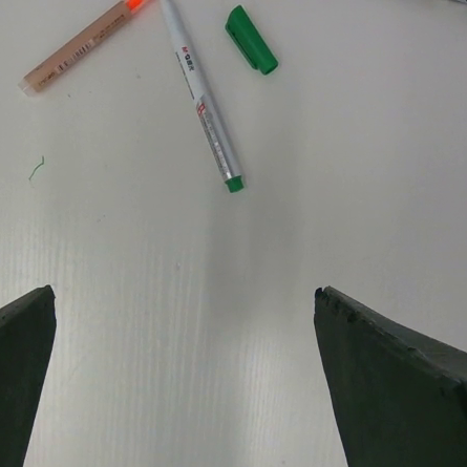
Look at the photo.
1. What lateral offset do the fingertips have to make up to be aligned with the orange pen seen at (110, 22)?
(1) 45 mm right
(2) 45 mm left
(2)
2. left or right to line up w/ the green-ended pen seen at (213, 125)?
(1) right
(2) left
(1)
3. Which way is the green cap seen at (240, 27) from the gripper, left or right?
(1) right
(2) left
(1)
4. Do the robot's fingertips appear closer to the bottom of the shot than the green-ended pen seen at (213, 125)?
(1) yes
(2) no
(1)
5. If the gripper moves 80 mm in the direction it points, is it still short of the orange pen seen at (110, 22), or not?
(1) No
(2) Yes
(2)
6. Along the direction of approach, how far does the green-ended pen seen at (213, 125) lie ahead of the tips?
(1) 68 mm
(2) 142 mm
(2)
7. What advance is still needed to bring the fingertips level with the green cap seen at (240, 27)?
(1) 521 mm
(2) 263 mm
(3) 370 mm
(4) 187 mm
(4)
